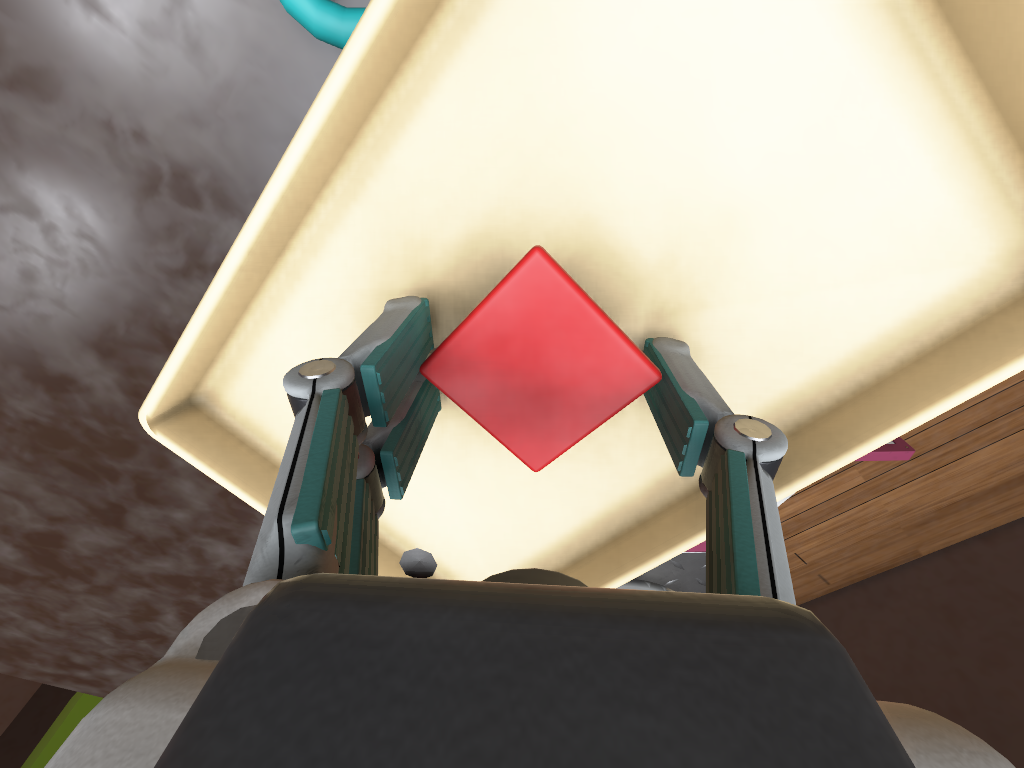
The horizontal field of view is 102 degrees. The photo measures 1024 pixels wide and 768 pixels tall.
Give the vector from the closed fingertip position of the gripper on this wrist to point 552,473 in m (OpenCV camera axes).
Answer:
(0.009, 0.038, 0.038)

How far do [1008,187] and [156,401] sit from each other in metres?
0.27

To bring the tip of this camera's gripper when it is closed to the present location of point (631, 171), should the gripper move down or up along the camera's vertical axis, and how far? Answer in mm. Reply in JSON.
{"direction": "up", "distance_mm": 61}

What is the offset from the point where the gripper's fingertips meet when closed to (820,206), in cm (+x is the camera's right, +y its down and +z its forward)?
(8.1, -5.0, -1.4)

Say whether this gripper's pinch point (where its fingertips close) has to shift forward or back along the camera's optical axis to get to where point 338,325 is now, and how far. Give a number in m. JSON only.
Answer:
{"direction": "forward", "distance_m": 0.021}

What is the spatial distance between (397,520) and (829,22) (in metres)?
0.22

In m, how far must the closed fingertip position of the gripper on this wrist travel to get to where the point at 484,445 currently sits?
0.05

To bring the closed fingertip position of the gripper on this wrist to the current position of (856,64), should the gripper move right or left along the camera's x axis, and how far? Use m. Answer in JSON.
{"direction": "right", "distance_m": 0.079}

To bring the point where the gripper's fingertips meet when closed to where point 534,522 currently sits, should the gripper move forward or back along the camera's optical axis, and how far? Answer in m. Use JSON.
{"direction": "forward", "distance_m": 0.051}

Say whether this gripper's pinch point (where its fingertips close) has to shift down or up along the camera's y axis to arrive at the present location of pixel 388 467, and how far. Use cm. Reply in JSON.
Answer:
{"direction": "down", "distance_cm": 2.4}

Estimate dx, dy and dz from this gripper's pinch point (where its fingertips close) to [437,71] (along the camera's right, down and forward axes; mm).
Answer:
(-29, -87, -17)

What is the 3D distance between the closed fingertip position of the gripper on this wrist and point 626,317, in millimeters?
38

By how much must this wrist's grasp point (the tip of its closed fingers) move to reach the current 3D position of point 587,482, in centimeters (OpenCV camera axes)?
(2.3, 4.2, 3.8)

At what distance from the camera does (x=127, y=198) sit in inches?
10.46

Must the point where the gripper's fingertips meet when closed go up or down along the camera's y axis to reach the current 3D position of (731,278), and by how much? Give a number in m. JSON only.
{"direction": "up", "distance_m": 0.032}

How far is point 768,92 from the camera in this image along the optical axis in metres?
0.11

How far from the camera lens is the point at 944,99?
0.345 ft

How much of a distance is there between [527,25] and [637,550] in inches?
6.91

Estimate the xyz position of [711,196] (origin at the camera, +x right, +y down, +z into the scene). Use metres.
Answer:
(0.058, -0.055, 0.121)

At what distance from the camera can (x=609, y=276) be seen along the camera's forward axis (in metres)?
0.13
